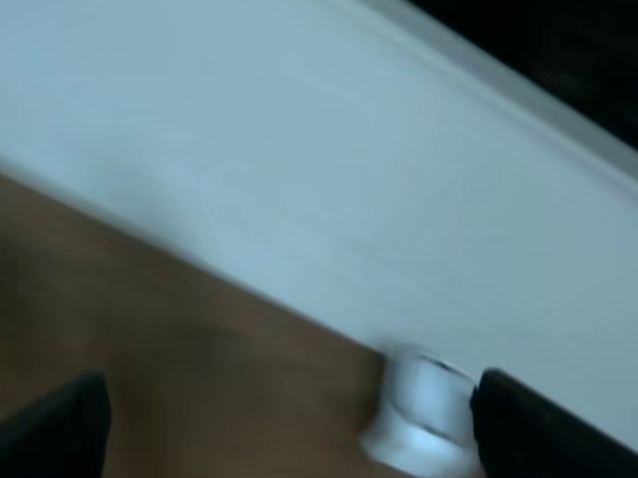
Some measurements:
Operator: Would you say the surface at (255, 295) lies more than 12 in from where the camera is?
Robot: Yes
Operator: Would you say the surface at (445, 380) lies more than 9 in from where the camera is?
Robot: Yes
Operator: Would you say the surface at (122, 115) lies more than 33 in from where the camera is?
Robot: No
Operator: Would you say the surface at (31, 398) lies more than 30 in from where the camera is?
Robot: No
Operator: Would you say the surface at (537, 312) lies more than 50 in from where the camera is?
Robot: No
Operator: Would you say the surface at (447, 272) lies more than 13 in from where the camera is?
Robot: Yes
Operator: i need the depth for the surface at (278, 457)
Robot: ~18.5 in
